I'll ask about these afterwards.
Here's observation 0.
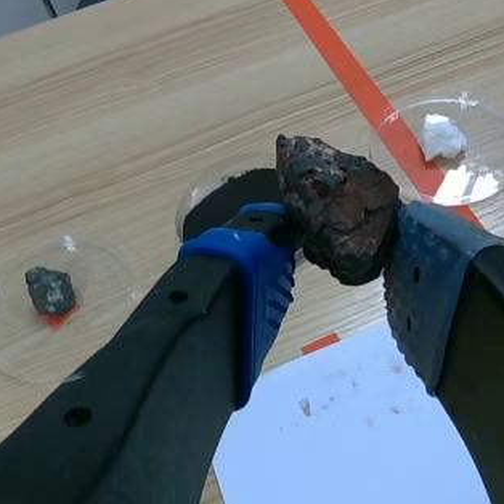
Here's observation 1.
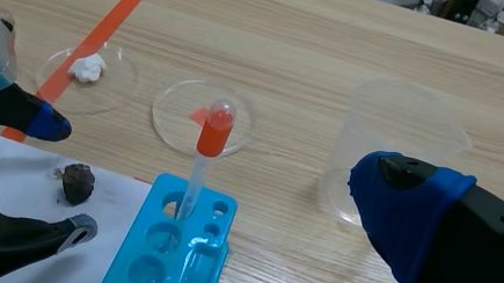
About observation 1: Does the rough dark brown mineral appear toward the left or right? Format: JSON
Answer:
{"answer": "left"}
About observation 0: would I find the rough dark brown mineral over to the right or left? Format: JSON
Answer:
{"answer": "right"}
